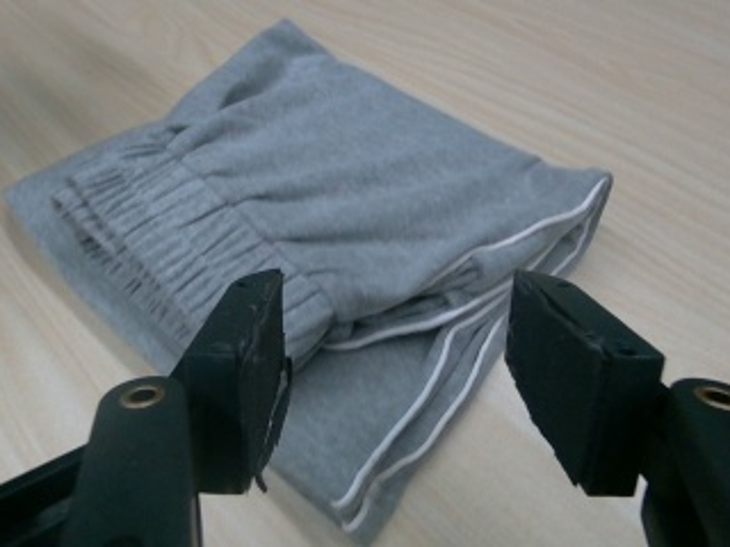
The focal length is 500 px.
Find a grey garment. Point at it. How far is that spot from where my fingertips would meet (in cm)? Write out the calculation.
Where the fingertips would meet: pixel (392, 301), depth ~ 11.2 cm
Grey garment: pixel (302, 174), depth ~ 22.2 cm
Forward = object depth - fingertip depth = 22.2 - 11.2 = 11.0 cm
Right of the fingertips ~ -3.1 cm
Down from the fingertips ~ -5.1 cm
Distance = sqrt(forward**2 + right**2 + down**2) = sqrt(11.0**2 + (-3.1)**2 + (-5.1)**2) = 12.5 cm
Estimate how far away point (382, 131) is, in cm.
25.4
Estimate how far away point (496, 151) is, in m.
0.244
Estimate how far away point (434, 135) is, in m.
0.251
